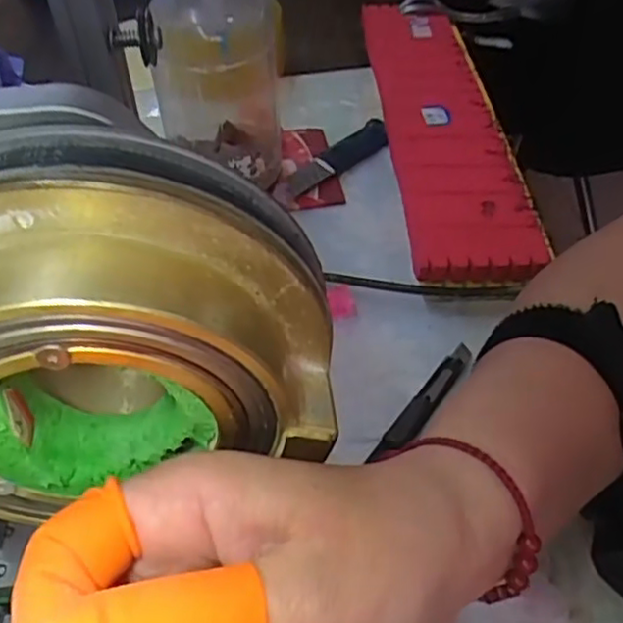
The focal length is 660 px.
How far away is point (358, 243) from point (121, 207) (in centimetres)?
29.5

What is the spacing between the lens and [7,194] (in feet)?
0.430

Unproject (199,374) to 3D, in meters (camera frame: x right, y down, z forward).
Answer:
(-0.025, 0.014, 0.148)

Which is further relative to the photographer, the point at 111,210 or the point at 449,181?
the point at 449,181

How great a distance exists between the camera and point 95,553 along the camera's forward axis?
14.3 cm

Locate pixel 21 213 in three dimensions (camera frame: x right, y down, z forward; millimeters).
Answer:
(-59, -20, 135)

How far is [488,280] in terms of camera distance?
0.378 metres

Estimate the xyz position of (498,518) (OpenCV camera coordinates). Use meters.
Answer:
(0.048, 0.053, 0.172)

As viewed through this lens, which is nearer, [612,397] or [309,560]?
[309,560]

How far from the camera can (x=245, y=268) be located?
0.153 metres

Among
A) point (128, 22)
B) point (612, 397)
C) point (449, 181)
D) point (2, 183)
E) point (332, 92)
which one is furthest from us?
point (128, 22)

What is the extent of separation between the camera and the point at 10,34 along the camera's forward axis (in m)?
0.672

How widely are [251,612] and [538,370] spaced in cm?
13.0

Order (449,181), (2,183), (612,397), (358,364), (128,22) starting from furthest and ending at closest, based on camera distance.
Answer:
(128,22) → (449,181) → (358,364) → (612,397) → (2,183)

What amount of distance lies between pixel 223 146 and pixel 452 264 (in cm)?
16.3

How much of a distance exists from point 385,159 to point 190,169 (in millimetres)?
344

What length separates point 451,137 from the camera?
1.468 feet

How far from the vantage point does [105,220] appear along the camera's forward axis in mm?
138

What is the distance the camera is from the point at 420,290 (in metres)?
0.376

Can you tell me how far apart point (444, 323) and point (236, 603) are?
265 millimetres

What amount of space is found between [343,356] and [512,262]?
0.107 meters

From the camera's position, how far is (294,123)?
503mm

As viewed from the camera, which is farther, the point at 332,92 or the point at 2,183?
the point at 332,92
